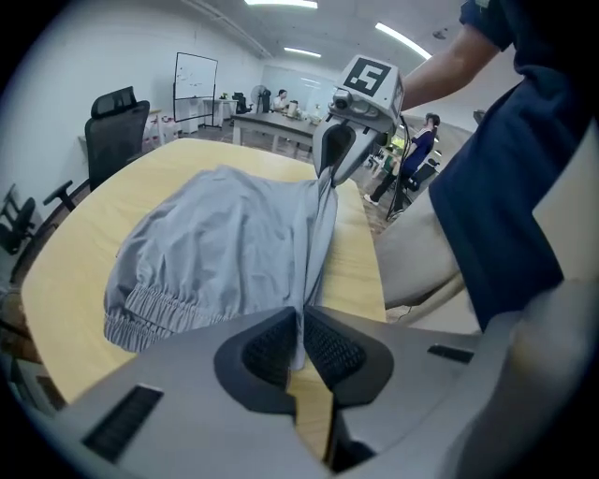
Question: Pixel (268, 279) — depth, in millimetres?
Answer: 148 millimetres.

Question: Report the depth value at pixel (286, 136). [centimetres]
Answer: 77.4 centimetres.

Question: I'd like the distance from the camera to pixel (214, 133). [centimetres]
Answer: 275.1 centimetres.

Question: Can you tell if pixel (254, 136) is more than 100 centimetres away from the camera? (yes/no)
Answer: Yes.

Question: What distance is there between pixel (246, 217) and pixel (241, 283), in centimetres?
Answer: 8.9 centimetres.

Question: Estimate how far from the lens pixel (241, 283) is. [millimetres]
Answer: 139 millimetres.

